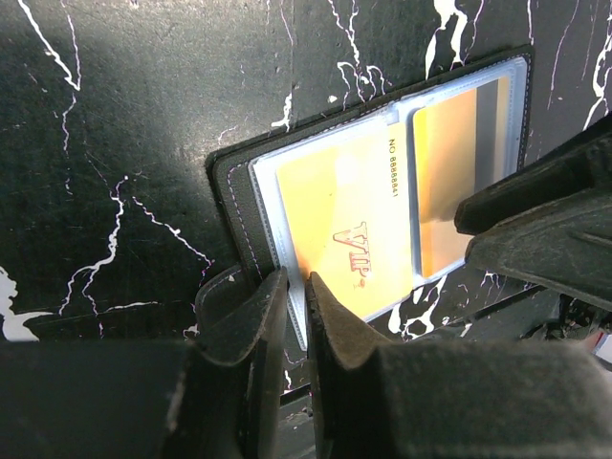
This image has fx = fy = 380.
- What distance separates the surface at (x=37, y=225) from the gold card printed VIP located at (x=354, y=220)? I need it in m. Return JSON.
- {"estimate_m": 0.108}
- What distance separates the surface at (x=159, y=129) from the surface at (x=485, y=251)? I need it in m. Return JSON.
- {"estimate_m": 0.123}
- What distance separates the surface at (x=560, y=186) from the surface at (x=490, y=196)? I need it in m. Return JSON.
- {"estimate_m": 0.027}
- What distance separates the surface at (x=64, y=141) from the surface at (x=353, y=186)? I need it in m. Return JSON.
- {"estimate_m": 0.097}
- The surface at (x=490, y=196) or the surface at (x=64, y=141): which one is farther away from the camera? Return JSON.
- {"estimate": "surface at (x=490, y=196)"}
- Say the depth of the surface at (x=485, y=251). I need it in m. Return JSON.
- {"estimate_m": 0.143}
